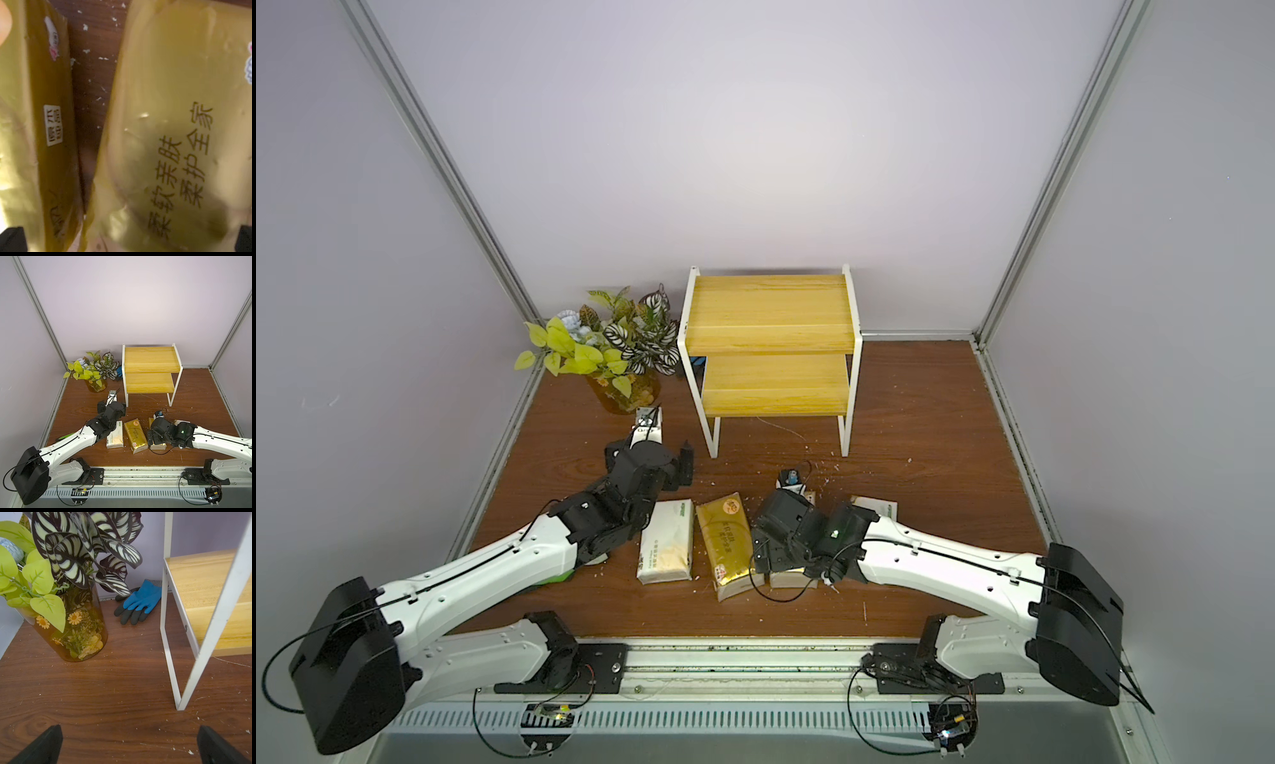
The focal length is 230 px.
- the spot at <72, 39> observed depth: 0.197 metres.
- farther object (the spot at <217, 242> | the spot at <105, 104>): The spot at <105, 104>.
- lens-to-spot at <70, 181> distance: 0.169 metres.
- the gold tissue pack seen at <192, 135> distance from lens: 0.107 metres.
